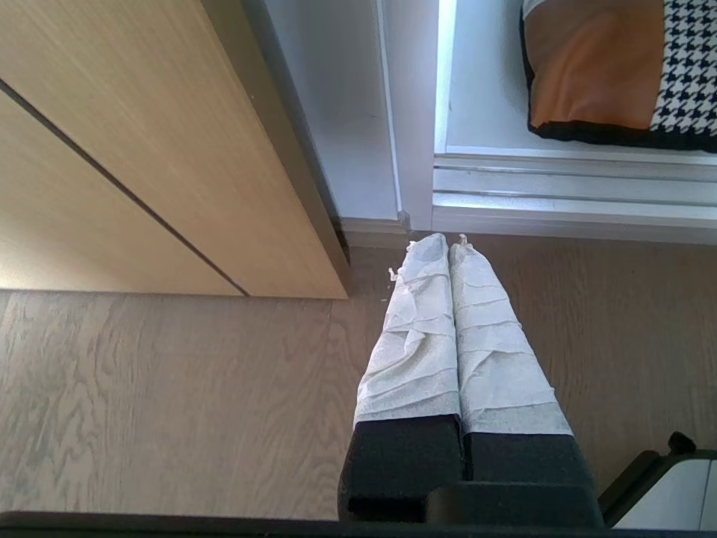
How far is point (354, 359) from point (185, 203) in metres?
0.36

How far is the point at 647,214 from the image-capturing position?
68.8 centimetres

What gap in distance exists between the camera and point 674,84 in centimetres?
62.0

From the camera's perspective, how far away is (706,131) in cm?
62.6

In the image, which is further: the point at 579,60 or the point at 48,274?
the point at 48,274

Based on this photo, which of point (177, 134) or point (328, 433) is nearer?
point (177, 134)

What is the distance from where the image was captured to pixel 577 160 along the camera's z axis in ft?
2.40

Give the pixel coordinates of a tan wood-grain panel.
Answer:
(66, 155)

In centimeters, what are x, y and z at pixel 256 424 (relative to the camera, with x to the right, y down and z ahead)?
(-14.4, 22.3, 70.8)

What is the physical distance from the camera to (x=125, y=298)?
31.24 inches

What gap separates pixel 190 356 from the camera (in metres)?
0.75

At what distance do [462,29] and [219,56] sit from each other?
698 mm

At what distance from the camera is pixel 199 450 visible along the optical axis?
704mm

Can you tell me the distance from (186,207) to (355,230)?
0.32 metres

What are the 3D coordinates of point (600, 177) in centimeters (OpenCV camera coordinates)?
(37.2, -14.0, 71.7)

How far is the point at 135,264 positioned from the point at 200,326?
0.16 metres

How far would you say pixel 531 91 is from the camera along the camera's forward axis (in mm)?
652

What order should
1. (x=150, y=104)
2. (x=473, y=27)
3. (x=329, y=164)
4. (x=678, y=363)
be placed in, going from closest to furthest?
(x=150, y=104) → (x=329, y=164) → (x=678, y=363) → (x=473, y=27)
